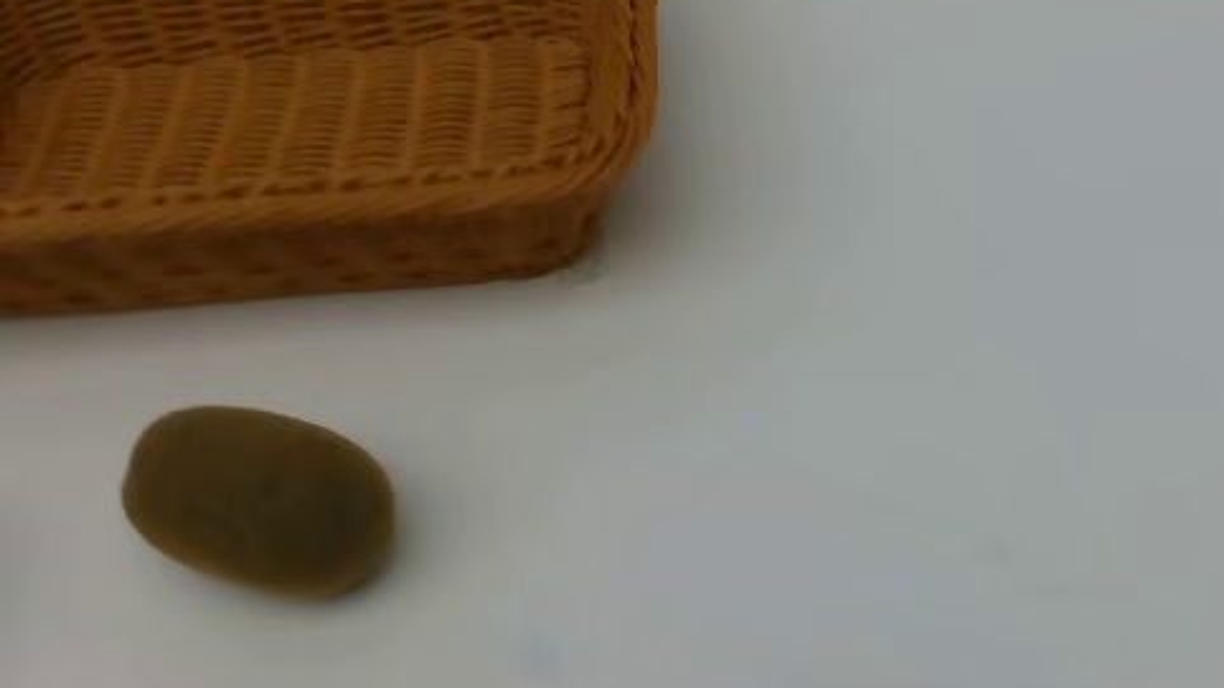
### How far off is the kiwi from whoever took this picture? Tell me briefly.
I'd estimate 0.430 metres.

### Looking at the kiwi, how wide is it? Tell me briefly.
Somewhere near 0.049 metres.

### The kiwi — how long is it? Tell me briefly.
0.076 metres, roughly.

